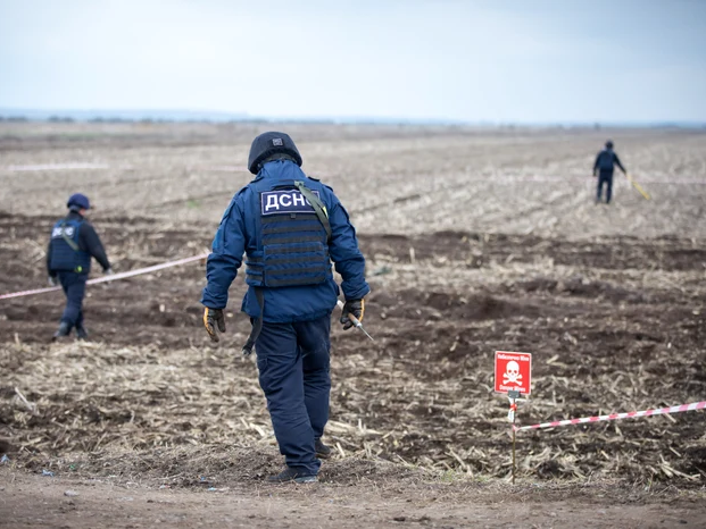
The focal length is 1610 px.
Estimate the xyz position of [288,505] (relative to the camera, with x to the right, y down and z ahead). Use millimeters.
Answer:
(-408, 1521, 10161)

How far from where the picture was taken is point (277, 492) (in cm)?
1098

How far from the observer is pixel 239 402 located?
1580cm

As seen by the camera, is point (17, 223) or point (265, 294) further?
point (17, 223)

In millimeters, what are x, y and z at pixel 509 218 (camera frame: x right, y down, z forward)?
(3890, -1142, 40064)

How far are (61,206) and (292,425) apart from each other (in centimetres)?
3343

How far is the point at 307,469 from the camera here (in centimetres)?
1159

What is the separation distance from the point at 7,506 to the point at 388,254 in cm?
2057

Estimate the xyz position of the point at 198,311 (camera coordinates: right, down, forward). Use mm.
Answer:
(-2144, 654, 22374)

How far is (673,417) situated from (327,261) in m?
4.55

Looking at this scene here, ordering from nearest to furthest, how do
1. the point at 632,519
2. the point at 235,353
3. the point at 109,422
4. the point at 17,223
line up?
the point at 632,519 < the point at 109,422 < the point at 235,353 < the point at 17,223

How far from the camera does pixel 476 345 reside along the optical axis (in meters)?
18.9

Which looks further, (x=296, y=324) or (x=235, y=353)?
(x=235, y=353)

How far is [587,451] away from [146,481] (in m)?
3.88

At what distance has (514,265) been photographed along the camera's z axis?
28.1 meters

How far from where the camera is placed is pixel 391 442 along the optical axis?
14097mm

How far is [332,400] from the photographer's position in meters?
16.1

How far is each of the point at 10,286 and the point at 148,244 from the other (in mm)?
6858

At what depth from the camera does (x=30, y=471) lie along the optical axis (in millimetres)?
12636

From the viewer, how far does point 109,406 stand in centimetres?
1557

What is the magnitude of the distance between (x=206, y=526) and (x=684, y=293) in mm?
15571

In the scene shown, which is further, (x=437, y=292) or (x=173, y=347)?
(x=437, y=292)

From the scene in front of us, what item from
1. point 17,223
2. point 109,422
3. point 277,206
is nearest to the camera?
point 277,206
